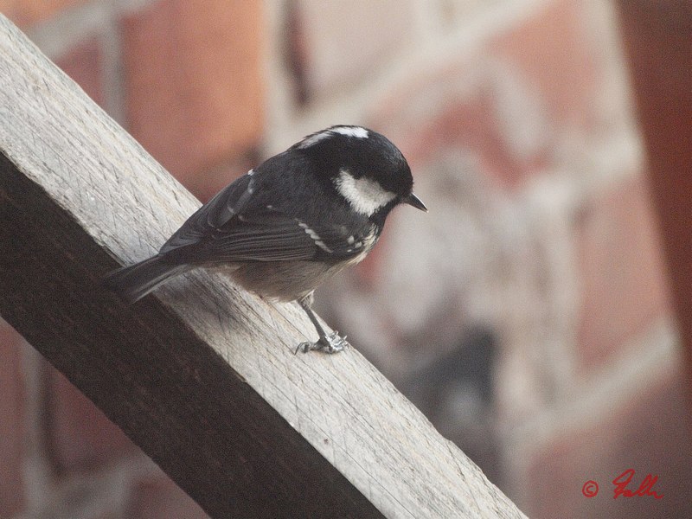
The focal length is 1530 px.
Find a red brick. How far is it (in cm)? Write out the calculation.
Position in the image: (618, 271)
Opposite edges: (605, 361), (629, 181)
Size in pixels = sqrt((629 - 605)^2 + (361 - 181)^2) = 182 px
Actual size: about 7.9 cm
Distance from the camera = focal length * actual size / size in pixels = 1530 * 7.9 / 182 = 66.4 cm
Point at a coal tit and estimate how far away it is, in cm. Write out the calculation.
Position in the image: (288, 221)
Opposite edges: (122, 297), (407, 167)
Size in pixels = sqrt((407 - 122)^2 + (297 - 167)^2) = 313 px
Actual size: about 9.4 cm
Distance from the camera = focal length * actual size / size in pixels = 1530 * 9.4 / 313 = 45.9 cm
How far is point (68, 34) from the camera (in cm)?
53.2
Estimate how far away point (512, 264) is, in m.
0.628
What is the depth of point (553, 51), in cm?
64.7
